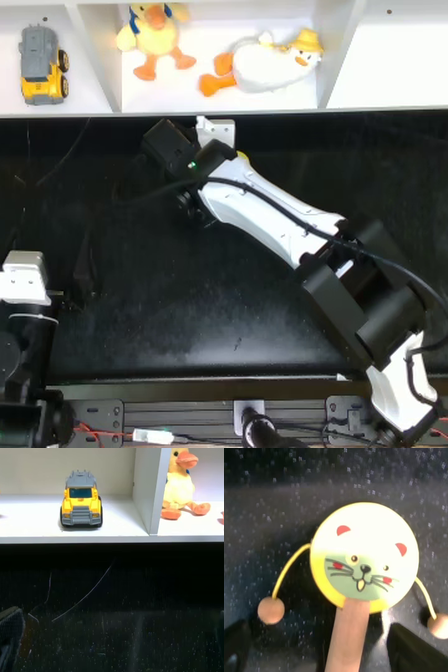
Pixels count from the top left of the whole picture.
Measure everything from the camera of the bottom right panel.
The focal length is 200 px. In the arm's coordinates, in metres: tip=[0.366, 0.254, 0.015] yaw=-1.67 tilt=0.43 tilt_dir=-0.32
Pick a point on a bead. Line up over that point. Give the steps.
Bead: pixel (271, 610)
Where the gripper would land: (319, 623)
Offset right in the picture: about -0.023 m
Offset up in the picture: about 0.009 m
Picture right, in the arm's axes = (cos(yaw), sin(yaw)) = (cos(-1.67), sin(-1.67)) = (-0.099, -0.995)
Picture up, in the arm's axes = (-sin(yaw), cos(yaw)) = (0.995, -0.099)
Move = offset right * picture right + offset up * picture up = -0.023 * (-0.099, -0.995) + 0.009 * (0.995, -0.099) = (0.011, 0.022) m
New position = tip + move = (0.366, 0.254) + (0.011, 0.022) = (0.377, 0.276) m
Distance to move = sqrt(0.011^2 + 0.022^2) = 0.025 m
Lined up already (within 0.02 m)? 0.025 >= 0.02, so no
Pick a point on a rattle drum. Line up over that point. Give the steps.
Rattle drum: pixel (365, 557)
Where the gripper would land: (319, 623)
Offset right in the picture: about 0.017 m
Offset up in the picture: about 0.034 m
Picture right, in the arm's axes = (cos(yaw), sin(yaw)) = (cos(-1.67), sin(-1.67)) = (-0.099, -0.995)
Picture up, in the arm's axes = (-sin(yaw), cos(yaw)) = (0.995, -0.099)
Move = offset right * picture right + offset up * picture up = 0.017 * (-0.099, -0.995) + 0.034 * (0.995, -0.099) = (0.032, -0.020) m
New position = tip + move = (0.366, 0.254) + (0.032, -0.020) = (0.398, 0.234) m
Distance to move = sqrt(0.032^2 + (-0.020)^2) = 0.038 m
Lined up already (within 0.02 m)? 0.038 >= 0.02, so no
